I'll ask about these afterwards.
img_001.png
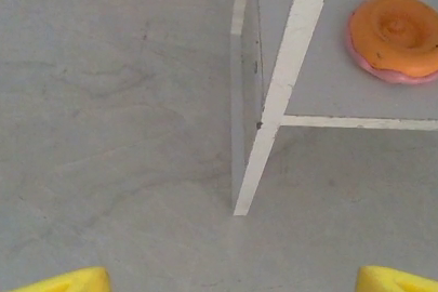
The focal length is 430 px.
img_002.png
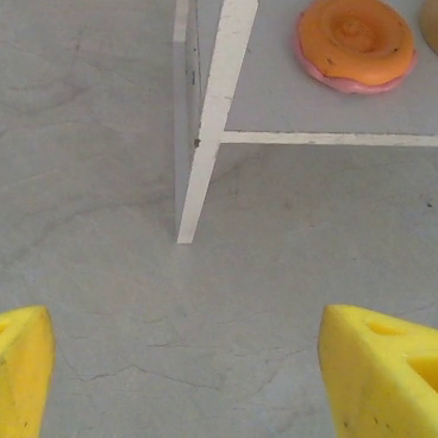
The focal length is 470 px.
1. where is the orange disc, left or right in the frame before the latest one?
Right
